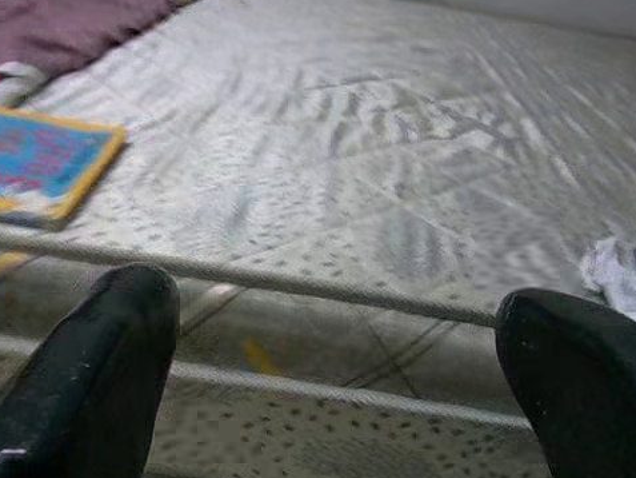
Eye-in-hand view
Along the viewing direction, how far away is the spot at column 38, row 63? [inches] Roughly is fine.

approx. 24 inches

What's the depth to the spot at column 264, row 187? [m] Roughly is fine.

approx. 0.48 metres

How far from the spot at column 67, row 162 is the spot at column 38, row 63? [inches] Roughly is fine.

approx. 9 inches

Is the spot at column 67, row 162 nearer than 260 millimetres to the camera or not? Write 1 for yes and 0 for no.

0

